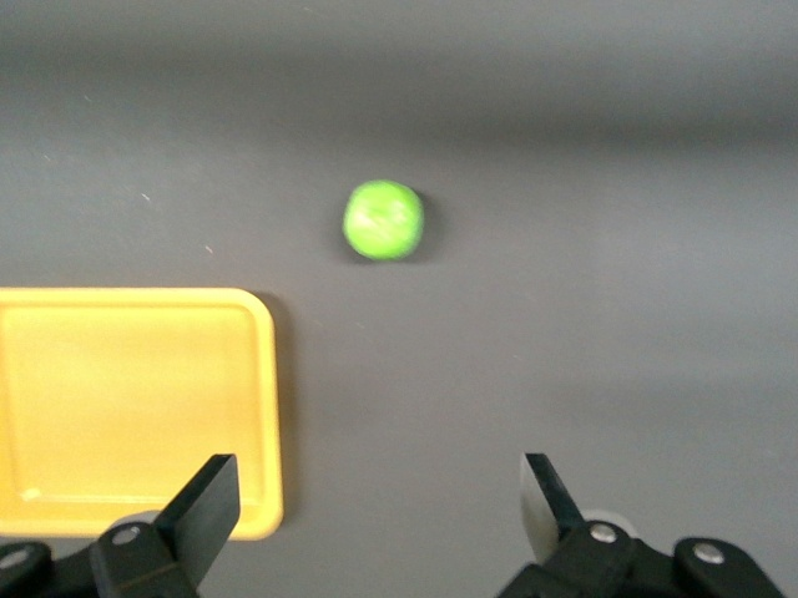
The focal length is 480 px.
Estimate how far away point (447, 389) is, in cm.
50.4
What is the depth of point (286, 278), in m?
0.491
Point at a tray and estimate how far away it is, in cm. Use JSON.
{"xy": [125, 400], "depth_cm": 51.4}
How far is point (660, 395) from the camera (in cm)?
49.9
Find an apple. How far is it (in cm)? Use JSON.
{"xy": [383, 218], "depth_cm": 41.5}
